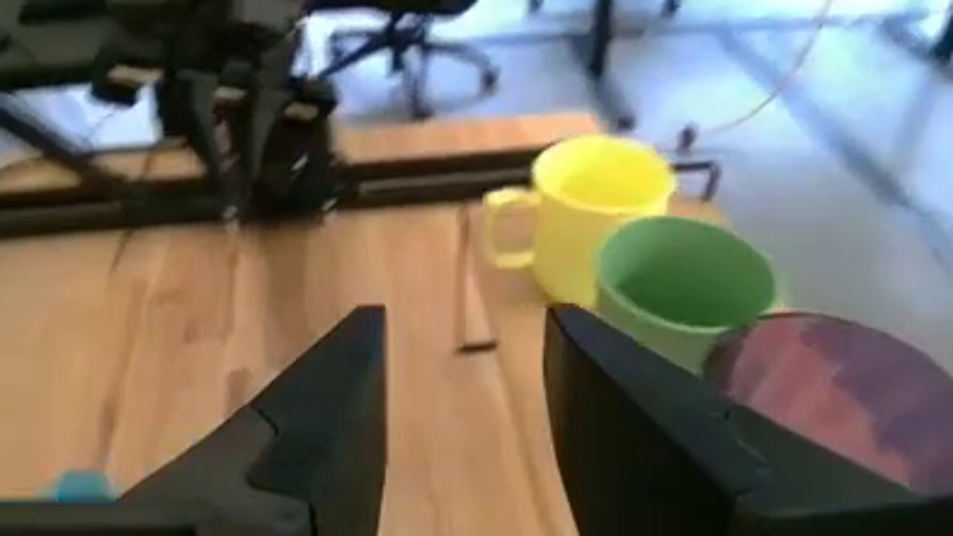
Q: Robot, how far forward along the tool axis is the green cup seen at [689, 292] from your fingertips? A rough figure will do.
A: approximately 28 centimetres
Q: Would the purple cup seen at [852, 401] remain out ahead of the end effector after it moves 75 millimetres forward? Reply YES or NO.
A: YES
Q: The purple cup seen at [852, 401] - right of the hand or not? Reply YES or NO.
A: YES
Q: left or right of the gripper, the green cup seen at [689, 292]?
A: right
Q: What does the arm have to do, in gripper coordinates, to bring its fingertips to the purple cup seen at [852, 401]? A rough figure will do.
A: right by 16 centimetres, down by 11 centimetres and forward by 15 centimetres
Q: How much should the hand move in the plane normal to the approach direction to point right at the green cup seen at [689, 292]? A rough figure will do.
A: right by 14 centimetres and down by 14 centimetres
